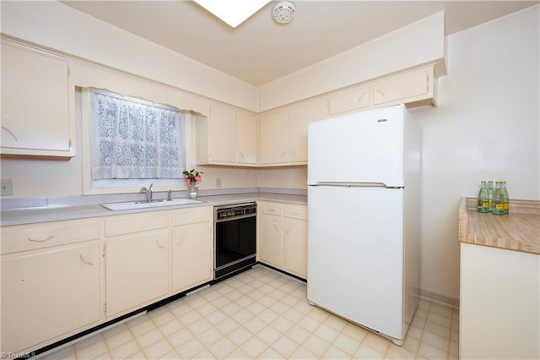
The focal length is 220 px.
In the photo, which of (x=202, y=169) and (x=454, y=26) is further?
(x=202, y=169)

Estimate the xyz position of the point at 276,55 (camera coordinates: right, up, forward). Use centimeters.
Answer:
(7, 130, 227)

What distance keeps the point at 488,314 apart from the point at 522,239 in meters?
0.40

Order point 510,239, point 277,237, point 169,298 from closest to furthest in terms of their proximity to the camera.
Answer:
1. point 510,239
2. point 169,298
3. point 277,237

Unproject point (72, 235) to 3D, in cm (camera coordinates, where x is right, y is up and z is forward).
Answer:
(-133, -37, 147)

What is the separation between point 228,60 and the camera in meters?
2.38

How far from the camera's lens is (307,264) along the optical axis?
2131 mm

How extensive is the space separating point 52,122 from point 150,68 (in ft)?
2.98

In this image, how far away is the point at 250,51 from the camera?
2215mm

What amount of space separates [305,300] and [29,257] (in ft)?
6.79

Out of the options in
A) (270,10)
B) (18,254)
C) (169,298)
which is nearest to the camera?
(18,254)

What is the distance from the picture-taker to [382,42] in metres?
1.93

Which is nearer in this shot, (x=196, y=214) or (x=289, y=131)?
(x=196, y=214)

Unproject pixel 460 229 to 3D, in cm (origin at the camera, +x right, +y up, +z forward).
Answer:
(102, -26, 116)

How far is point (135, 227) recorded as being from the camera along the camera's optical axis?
174 cm

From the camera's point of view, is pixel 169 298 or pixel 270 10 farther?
pixel 169 298

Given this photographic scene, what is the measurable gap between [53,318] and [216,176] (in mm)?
1946

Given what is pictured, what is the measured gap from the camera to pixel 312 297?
1958 mm

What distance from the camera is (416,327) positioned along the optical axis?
67.0 inches

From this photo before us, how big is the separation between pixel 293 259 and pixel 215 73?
232cm

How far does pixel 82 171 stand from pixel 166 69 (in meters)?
1.22

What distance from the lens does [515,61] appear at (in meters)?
1.69

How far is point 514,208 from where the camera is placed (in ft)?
5.51
